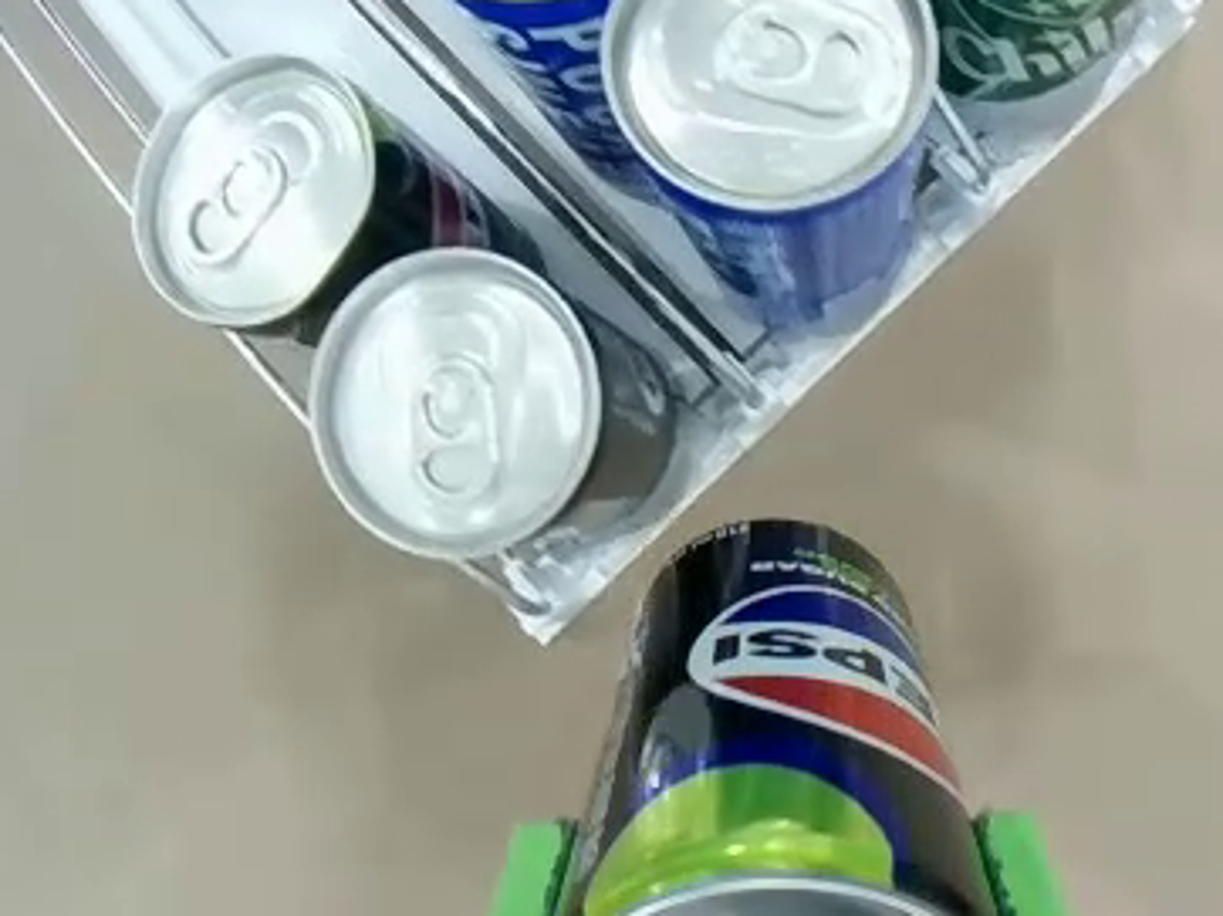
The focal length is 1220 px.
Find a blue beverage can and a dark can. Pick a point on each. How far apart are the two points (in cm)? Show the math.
Blue beverage can: pixel (771, 32), depth ≈ 18.0 cm
Dark can: pixel (285, 187), depth ≈ 20.3 cm
Gap in the image plane ≈ 9.0 cm
Depth gap = 20.3 - 18.0 = 2.3 cm
Straight-line distance = √(gap in the image plane² + depth gap²) = √(9.0² + 2.3²) = 9.3 cm
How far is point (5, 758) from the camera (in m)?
0.34
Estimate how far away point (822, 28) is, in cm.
17.9
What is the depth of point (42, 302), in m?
0.34
